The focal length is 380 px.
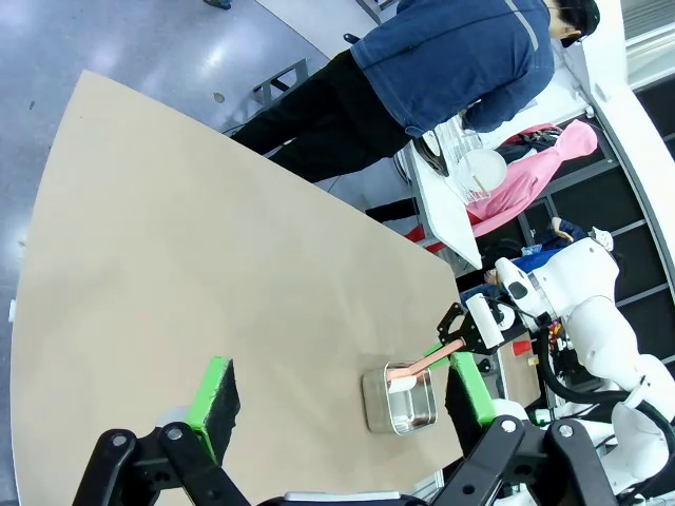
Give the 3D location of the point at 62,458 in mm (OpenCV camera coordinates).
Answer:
(-241, 176, 241)

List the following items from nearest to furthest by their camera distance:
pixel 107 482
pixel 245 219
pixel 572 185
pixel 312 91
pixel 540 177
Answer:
1. pixel 107 482
2. pixel 245 219
3. pixel 312 91
4. pixel 540 177
5. pixel 572 185

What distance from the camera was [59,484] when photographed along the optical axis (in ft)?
0.746

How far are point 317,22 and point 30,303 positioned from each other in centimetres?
320.6

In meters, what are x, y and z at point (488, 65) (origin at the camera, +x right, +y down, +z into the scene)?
(0.391, -0.496, 0.845)

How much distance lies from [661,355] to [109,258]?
192.92 inches

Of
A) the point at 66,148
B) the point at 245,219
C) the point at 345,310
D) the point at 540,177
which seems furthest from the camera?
the point at 540,177

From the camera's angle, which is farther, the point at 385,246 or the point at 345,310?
the point at 385,246

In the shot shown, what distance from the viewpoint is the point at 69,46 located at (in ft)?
3.618

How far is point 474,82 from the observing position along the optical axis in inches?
35.07

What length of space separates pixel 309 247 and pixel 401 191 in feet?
9.632

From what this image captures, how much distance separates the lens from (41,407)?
0.245m

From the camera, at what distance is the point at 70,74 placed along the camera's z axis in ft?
3.595

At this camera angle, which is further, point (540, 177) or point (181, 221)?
point (540, 177)

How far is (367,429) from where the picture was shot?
60.2cm

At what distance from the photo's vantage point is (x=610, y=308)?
0.475 meters

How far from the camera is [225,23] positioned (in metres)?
2.046

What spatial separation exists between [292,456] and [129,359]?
0.250 metres

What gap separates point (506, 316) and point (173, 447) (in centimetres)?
52.0

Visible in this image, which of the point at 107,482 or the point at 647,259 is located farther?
the point at 647,259

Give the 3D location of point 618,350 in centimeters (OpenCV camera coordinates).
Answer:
(40.6, 13.2, 43.6)

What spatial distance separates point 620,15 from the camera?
2.485 meters

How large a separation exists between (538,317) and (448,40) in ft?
2.361
